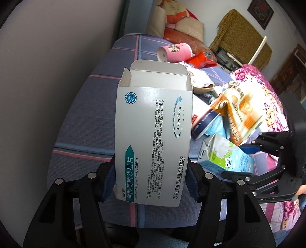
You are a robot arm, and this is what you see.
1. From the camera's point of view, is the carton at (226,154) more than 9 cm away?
Yes
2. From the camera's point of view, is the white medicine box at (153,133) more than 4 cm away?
Yes
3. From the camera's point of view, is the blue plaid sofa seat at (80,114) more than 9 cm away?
Yes
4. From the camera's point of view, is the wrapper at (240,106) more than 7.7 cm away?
Yes
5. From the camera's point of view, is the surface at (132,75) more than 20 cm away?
No
